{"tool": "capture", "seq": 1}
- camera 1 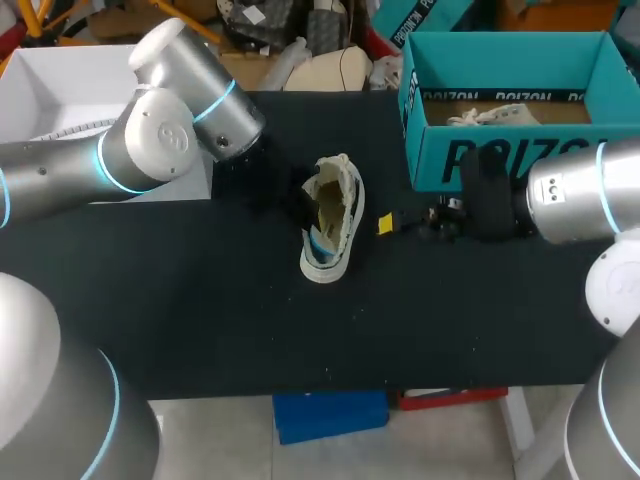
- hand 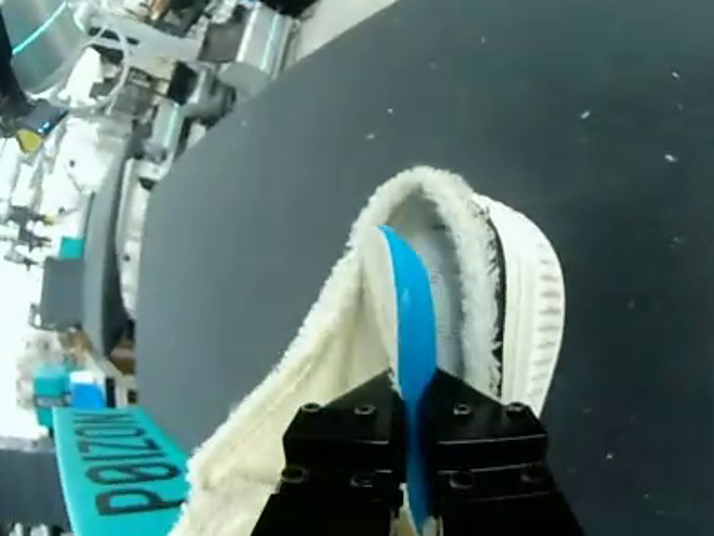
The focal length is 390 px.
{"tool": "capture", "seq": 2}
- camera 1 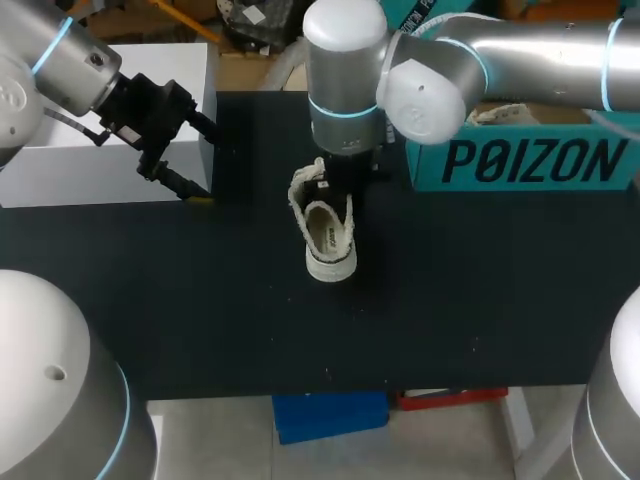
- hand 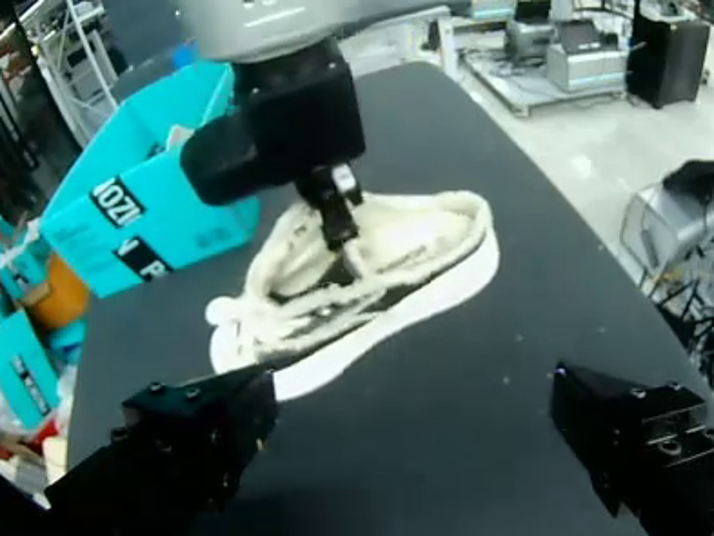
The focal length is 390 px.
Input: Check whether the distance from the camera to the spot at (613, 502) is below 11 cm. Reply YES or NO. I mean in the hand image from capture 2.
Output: YES
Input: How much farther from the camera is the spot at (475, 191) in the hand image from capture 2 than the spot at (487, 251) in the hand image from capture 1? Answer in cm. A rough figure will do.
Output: 33 cm
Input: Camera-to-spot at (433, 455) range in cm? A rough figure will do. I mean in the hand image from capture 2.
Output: Roughly 27 cm
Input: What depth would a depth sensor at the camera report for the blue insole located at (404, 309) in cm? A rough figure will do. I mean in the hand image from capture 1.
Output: Roughly 11 cm
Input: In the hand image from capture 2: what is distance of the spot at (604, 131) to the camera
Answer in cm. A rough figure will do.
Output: Roughly 152 cm
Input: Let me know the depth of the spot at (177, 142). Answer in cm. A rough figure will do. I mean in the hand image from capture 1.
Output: Roughly 275 cm
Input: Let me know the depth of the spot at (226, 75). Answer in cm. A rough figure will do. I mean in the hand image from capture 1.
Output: Roughly 169 cm
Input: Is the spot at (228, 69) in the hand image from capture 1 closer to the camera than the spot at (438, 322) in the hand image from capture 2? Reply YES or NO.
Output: NO
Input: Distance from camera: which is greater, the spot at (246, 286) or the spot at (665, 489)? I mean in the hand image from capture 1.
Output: The spot at (246, 286)
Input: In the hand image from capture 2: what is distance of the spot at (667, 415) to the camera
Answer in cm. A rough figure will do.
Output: Roughly 5 cm
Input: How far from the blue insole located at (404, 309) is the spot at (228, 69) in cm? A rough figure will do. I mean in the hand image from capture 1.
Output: Roughly 194 cm
